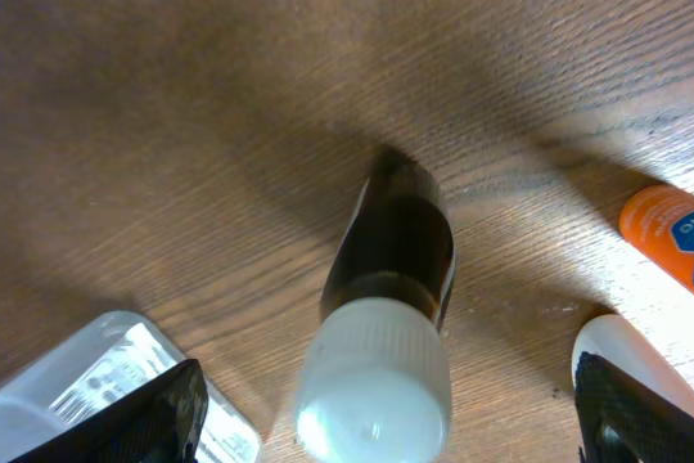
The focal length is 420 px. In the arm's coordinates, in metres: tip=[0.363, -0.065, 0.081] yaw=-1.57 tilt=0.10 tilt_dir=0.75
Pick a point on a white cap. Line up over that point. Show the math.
White cap: pixel (373, 417)
Going straight down, the gripper lands at: (373, 383)
Error right in the image ≈ 0.002 m
Error up in the image ≈ 0.010 m (measured parallel to the ground, though from here the point appears below the landing spot)
Image right, in the arm's axes = (cos(yaw), sin(yaw)) = (cos(-1.57), sin(-1.57)) = (0.001, -1.000)
Image up, in the arm's axes = (-sin(yaw), cos(yaw)) = (1.000, 0.001)
Move = error right * image right + error up * image up = 0.002 * (0.001, -1.000) + 0.010 * (1.000, 0.001) = (0.010, -0.002) m
Target = tip + move = (0.363, -0.065) + (0.010, -0.002) = (0.373, -0.067) m
Distance to move = sqrt(0.010^2 + (-0.002)^2) = 0.010 m
Lined up to begin with (within 0.02 m)? 0.010 < 0.02, so yes
